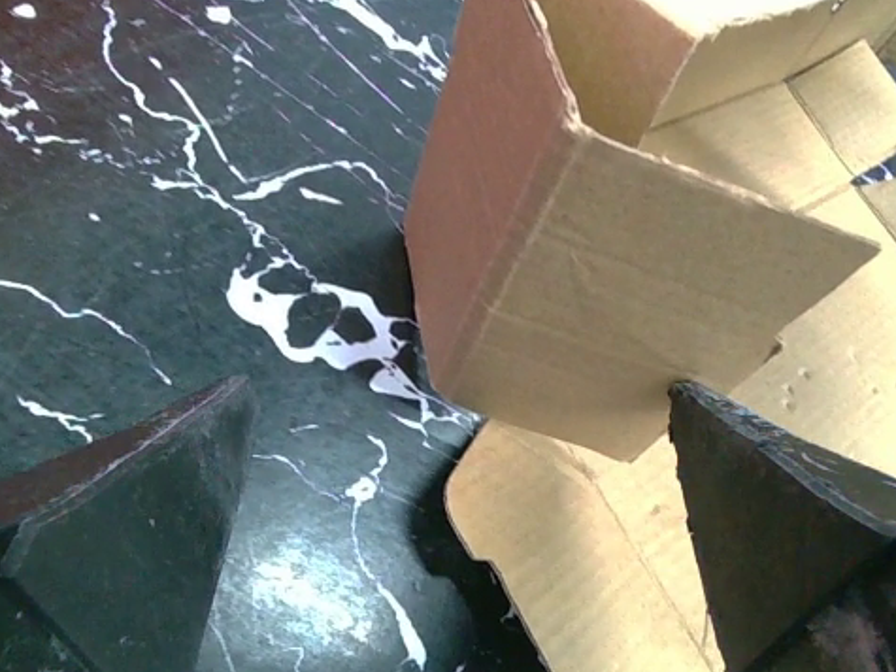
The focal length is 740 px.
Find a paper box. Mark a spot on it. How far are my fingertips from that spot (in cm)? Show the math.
Where the fingertips would meet: pixel (457, 402), depth: about 14.9 cm
Paper box: pixel (655, 25), depth: about 11.5 cm
Ahead = object depth - fingertip depth = 11.5 - 14.9 = -3.4 cm
Right of the fingertips: about 3.2 cm
Down from the fingertips: about -6.3 cm
Distance = sqrt(ahead^2 + right^2 + down^2) = sqrt((-3.4)^2 + 3.2^2 + (-6.3)^2) = 7.8 cm
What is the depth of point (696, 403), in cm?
13.3
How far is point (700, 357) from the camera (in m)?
0.141
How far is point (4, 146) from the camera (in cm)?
17.1
